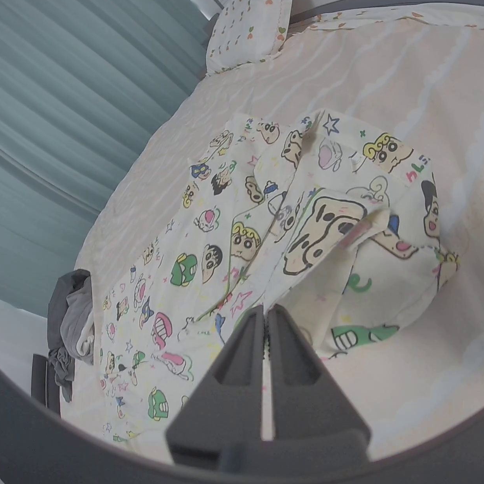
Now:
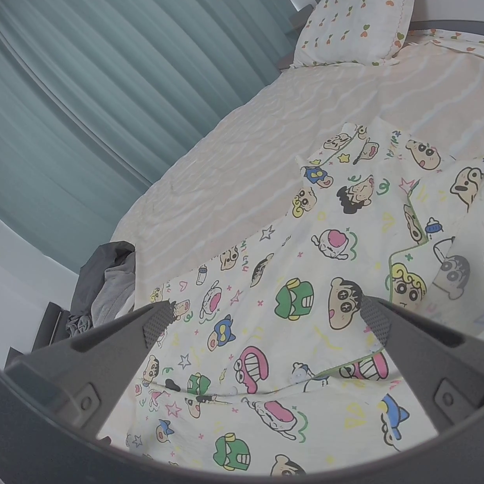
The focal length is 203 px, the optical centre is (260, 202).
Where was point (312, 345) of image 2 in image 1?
[194, 300]
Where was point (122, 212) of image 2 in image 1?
[79, 246]
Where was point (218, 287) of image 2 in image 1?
[143, 279]
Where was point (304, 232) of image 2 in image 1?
[189, 217]
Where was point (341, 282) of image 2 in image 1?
[208, 247]
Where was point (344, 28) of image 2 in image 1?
[237, 33]
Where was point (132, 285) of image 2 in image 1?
[90, 303]
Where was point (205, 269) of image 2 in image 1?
[134, 268]
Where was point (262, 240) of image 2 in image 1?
[167, 232]
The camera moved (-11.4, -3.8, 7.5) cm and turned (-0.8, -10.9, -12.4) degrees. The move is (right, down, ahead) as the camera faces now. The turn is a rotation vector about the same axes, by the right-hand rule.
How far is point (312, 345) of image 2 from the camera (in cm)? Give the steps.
Match in image 1: (194, 300)
Lens distortion: too large to triangulate
Depth by eye ≈ 17.4 cm
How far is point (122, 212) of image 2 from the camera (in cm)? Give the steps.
Match in image 1: (79, 246)
Lens distortion: too large to triangulate
Depth by eye ≈ 155.0 cm
